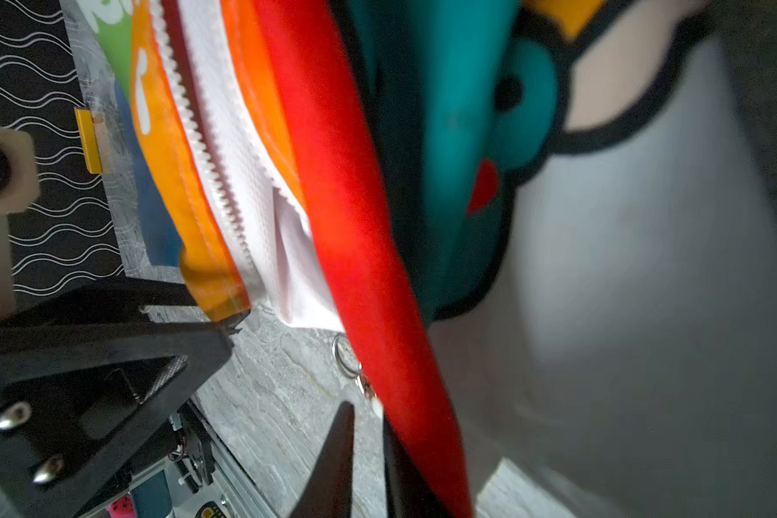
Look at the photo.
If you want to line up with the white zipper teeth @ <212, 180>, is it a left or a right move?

left

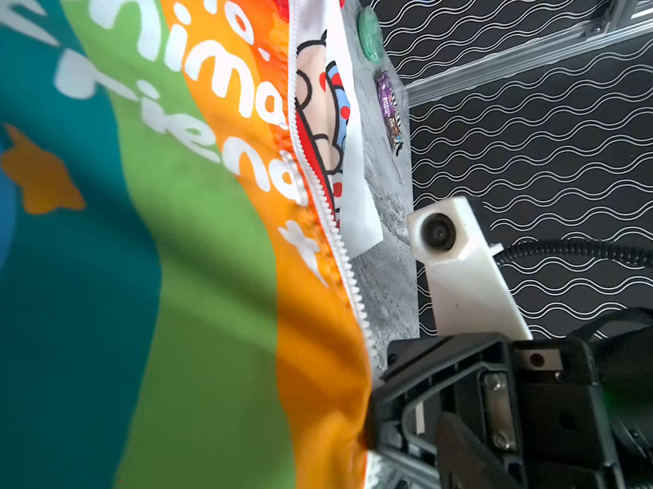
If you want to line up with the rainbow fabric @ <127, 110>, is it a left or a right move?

left

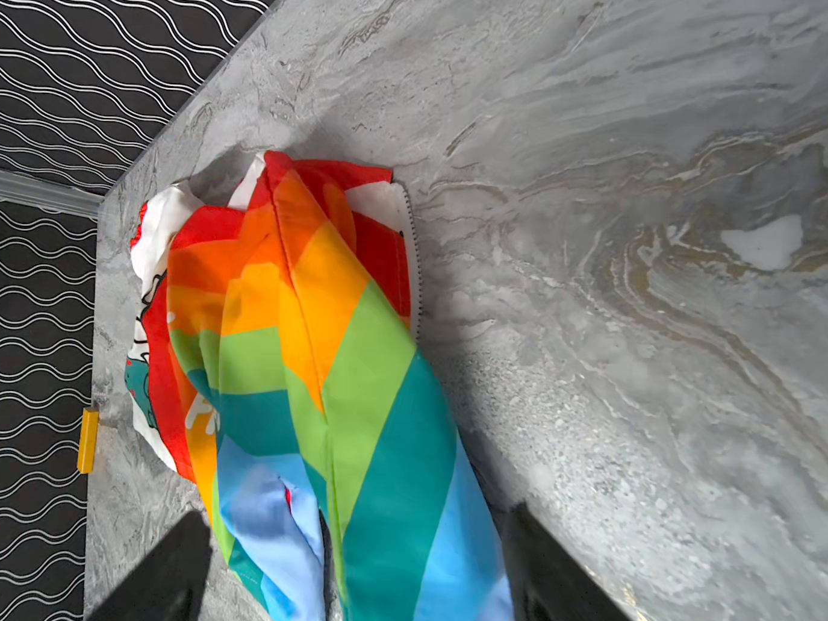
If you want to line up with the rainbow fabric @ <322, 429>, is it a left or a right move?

left

